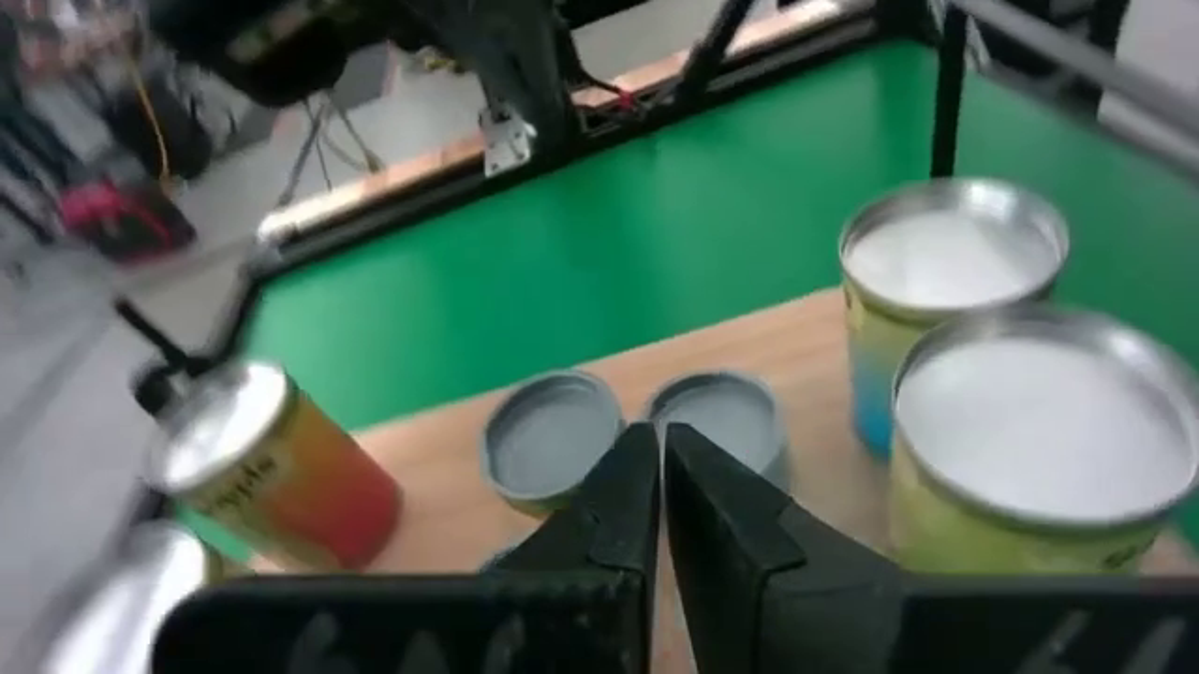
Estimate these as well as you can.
What is the depth value of the low can at pixel (x=259, y=465) (centimeters)? Digits only.
=> 24.6
What's the actual width across the low can at pixel (x=259, y=465) (centimeters)? Digits only.
=> 6.1
Give the true size of the low can at pixel (x=259, y=465) along its longest axis. (Unit: centimeters) Digits only.
=> 11.4
